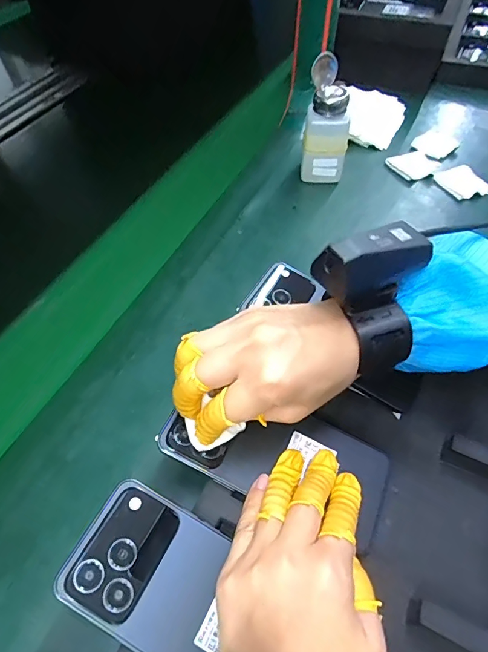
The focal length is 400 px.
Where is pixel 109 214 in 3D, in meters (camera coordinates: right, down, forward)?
(-0.415, -0.341, 1.240)

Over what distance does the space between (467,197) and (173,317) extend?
0.392 m

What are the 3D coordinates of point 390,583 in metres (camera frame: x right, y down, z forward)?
(0.097, 0.171, 0.265)

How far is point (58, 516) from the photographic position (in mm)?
299

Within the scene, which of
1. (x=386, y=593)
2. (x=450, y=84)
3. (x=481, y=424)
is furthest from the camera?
(x=450, y=84)

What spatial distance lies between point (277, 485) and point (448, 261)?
17.9cm

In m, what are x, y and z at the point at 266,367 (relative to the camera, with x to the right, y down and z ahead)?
(0.012, 0.023, 0.222)

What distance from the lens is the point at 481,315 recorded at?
259mm

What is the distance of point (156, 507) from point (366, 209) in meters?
0.419

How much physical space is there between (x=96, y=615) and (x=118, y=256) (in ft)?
1.108

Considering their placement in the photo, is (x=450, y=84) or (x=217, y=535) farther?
(x=450, y=84)

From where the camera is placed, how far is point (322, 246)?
0.473m

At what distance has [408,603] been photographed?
25.8 cm

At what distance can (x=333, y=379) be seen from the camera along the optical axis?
0.241m

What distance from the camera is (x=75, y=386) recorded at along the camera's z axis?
1.186 ft

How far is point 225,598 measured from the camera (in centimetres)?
21.5

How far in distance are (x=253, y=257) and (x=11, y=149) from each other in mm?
964

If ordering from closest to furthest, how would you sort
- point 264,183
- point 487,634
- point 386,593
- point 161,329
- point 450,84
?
point 487,634
point 386,593
point 161,329
point 264,183
point 450,84

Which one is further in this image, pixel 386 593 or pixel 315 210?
pixel 315 210

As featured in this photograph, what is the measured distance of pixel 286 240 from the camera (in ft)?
1.576

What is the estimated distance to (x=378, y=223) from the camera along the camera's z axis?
1.633 ft

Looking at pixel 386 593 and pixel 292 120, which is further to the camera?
pixel 292 120

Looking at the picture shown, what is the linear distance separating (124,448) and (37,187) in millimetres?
1079
